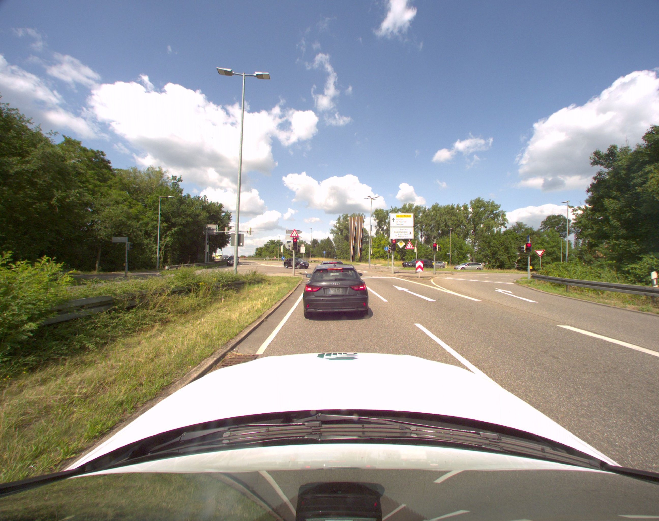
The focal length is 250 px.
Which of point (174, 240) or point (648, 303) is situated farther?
point (174, 240)

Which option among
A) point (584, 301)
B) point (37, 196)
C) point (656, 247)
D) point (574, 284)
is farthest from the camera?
point (656, 247)

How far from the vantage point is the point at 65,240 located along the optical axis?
2151cm

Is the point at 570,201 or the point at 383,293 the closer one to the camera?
the point at 383,293

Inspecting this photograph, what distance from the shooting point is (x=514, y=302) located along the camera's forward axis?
8.70 metres

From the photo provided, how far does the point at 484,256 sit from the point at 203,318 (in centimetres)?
8741

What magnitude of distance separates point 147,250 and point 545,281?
40.3m

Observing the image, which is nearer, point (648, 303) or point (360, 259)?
point (648, 303)

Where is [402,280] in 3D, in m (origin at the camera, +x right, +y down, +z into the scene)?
(4.62, 1.43, 16.68)

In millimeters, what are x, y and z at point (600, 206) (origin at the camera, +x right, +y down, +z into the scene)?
(23782, -4648, 21994)

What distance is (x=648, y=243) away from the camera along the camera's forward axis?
16.7 meters

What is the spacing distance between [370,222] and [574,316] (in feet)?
97.0

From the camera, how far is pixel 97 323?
13.3ft

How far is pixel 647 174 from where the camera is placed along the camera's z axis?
45.9 feet

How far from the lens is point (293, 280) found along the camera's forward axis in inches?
655

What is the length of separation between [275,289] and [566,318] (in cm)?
990

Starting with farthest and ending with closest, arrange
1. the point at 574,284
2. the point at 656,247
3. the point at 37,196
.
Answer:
1. the point at 656,247
2. the point at 37,196
3. the point at 574,284

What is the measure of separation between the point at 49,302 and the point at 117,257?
28.3 metres

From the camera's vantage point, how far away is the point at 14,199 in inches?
533

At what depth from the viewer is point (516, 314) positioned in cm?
677

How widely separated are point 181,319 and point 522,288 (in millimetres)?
16378

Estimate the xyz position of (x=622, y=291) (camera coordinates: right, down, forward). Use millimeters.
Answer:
(10322, 1134, 8824)

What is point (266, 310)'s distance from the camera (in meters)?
7.18
